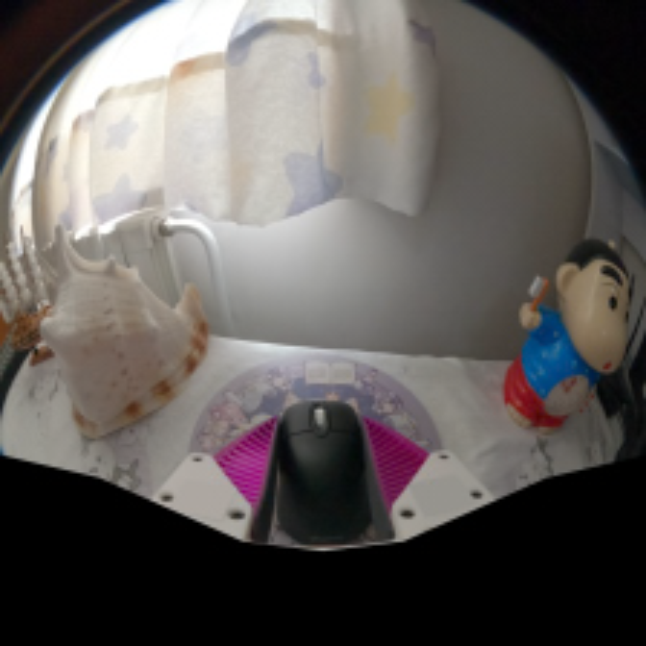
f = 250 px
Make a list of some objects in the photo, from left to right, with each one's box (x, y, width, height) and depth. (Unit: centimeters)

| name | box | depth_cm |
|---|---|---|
| white radiator | [40, 208, 194, 129] | 38.6 |
| round purple floral mat | [190, 355, 251, 101] | 23.8 |

